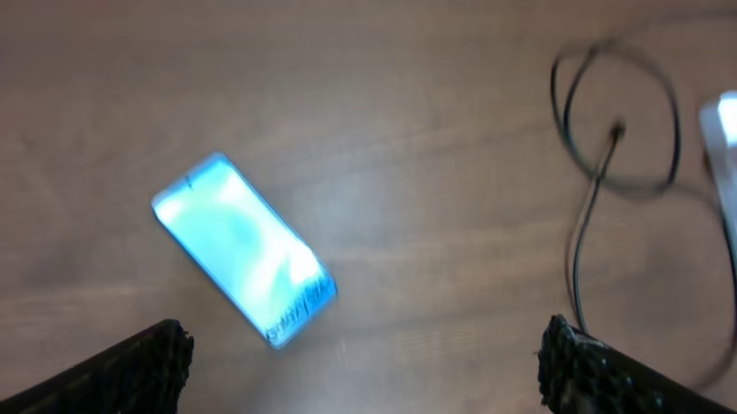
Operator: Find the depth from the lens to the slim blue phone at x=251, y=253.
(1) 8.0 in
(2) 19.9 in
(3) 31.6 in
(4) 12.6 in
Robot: 4
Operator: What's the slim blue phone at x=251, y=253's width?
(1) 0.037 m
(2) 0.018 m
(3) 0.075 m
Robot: 3
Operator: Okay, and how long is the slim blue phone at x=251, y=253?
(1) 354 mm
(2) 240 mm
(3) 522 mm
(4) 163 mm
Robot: 4
